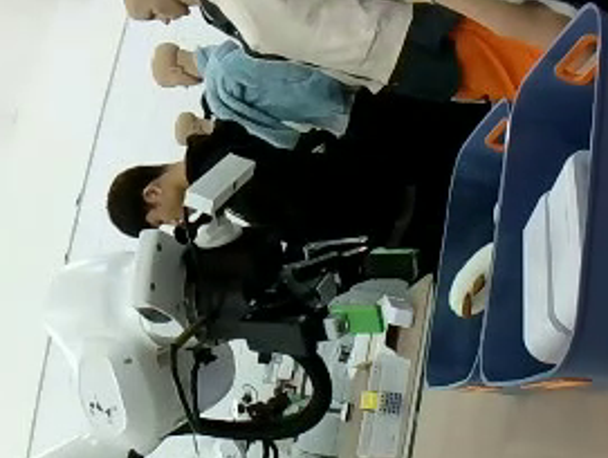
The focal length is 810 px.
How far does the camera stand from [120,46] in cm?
528.4

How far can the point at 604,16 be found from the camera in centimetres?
54.2

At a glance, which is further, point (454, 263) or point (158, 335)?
point (454, 263)

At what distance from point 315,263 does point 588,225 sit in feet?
0.77

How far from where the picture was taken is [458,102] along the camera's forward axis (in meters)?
2.33

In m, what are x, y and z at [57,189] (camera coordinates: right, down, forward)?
(-1.549, -0.266, 4.964)

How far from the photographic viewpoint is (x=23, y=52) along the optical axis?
16.380 ft

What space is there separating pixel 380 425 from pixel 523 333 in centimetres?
193.5

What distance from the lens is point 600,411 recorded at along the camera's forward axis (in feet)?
2.08

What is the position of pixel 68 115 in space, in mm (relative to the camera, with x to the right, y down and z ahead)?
(-1509, -748, 5066)

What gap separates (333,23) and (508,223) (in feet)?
5.20

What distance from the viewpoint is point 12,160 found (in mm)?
4868

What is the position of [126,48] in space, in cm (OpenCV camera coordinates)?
(-118.3, -122.8, 530.7)

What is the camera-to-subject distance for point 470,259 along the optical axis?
32.95 inches

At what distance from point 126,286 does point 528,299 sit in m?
0.32

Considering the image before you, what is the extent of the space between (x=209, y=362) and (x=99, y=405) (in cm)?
10.2

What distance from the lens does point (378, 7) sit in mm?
2198

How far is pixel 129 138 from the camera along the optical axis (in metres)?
5.23

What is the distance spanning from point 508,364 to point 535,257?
103 mm
